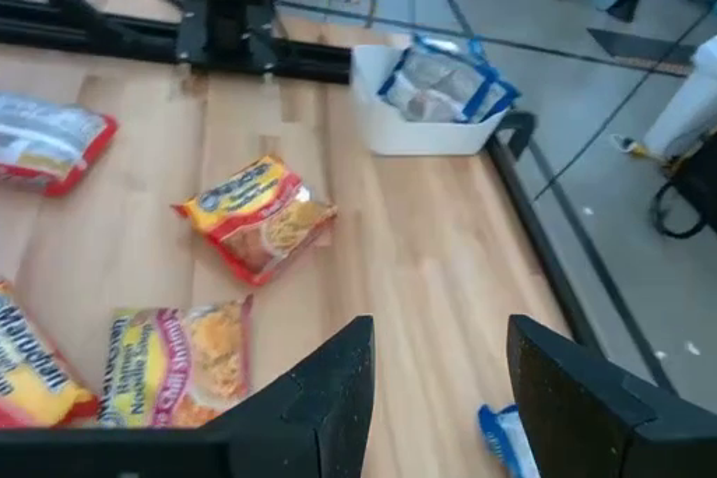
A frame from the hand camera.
> Compared to the yellow-red Maruchan packet at column 175, row 383, is the shrimp packet at column 259, row 215 down or up on screen?
up
> Along the horizontal axis, does the gripper sit right of the yellow-red Maruchan packet at column 175, row 383? (Y/N)
Y
> Hey, can you tell whether the shrimp packet at column 259, row 215 is left or right of the gripper in this picture?
left
